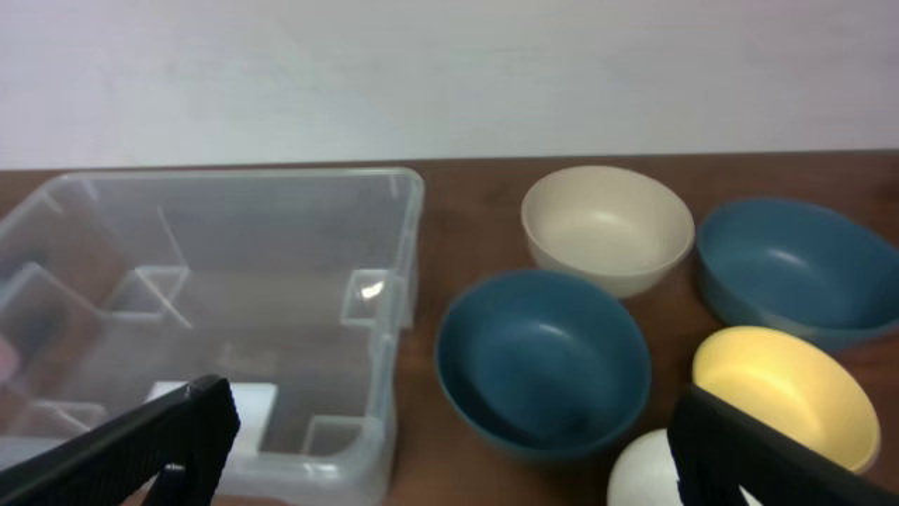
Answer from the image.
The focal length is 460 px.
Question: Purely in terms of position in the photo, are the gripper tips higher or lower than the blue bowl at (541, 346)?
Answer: The gripper tips are lower in the photo.

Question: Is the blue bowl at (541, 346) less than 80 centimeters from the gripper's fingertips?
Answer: Yes.

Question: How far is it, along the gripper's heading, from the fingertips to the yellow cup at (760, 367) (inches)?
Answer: Looks like 9.5 inches.

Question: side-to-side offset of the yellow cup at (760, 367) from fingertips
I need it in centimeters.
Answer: Looks like 27.0 centimeters to the right.

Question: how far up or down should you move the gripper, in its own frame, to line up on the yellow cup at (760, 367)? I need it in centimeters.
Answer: It's 18.1 centimeters down in the gripper's frame.

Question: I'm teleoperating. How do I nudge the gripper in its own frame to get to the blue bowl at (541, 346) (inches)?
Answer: You'd move 3.5 inches to the right, 7.5 inches down and 11.2 inches forward.

